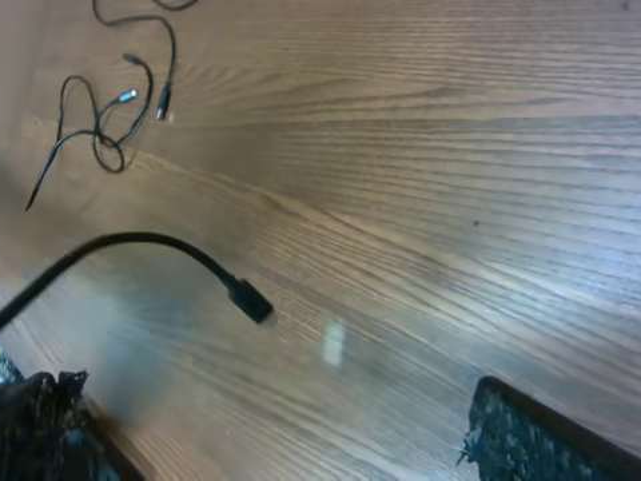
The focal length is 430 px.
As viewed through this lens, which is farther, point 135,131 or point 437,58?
point 135,131

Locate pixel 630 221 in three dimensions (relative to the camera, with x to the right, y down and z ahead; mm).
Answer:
(186, -12, 280)

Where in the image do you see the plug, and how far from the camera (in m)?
(250, 306), 0.432 m

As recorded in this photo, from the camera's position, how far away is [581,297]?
0.948 feet

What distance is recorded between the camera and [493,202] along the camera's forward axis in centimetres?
32.3

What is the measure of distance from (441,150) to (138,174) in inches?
15.87

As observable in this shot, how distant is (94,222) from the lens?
612mm

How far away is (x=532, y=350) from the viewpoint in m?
0.299

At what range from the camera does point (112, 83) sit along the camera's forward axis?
2.058 feet

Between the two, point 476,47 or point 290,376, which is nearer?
point 476,47

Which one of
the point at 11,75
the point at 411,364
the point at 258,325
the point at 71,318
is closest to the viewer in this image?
the point at 411,364

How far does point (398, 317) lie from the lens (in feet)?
1.148

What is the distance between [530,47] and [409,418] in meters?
0.284

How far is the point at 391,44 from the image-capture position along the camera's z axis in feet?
1.249

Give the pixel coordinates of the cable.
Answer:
[119, 239]

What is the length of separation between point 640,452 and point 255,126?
39.6cm

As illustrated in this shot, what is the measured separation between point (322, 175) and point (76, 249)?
436mm

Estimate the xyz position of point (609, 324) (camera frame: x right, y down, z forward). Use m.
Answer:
(0.173, 0.050, 0.280)

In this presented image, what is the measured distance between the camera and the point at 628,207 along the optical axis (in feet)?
0.925
